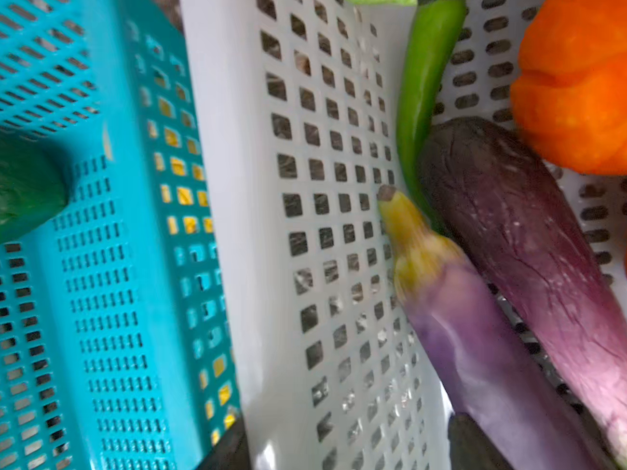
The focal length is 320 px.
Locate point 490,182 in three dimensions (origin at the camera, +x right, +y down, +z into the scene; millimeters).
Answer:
(69, -19, 118)

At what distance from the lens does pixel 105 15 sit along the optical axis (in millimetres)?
98

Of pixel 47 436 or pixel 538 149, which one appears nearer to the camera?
pixel 538 149

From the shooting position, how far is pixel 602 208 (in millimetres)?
129

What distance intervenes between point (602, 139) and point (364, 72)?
0.08m

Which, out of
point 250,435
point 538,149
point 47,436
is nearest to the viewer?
point 250,435

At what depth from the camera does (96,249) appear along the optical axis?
0.26 meters

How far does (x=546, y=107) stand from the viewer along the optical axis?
87mm

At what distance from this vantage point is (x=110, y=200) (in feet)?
0.82

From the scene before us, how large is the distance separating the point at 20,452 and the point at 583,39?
15.02 inches

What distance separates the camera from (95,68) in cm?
10.1

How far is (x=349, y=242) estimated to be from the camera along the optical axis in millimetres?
103

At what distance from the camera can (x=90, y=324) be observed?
0.27 meters

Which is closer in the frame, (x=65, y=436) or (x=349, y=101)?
(x=349, y=101)

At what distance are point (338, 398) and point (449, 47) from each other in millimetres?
143

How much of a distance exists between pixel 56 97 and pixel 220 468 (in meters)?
0.23

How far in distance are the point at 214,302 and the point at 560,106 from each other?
0.390 feet

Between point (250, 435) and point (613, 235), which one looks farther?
point (613, 235)

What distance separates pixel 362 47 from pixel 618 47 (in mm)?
83

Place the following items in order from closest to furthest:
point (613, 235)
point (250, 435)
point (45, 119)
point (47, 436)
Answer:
1. point (250, 435)
2. point (613, 235)
3. point (45, 119)
4. point (47, 436)

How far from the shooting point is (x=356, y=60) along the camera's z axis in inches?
4.86

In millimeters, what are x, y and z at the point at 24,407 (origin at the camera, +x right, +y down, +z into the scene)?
(-208, 118, 261)

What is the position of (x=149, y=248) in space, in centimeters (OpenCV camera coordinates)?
(-4.5, 0.4, 9.8)
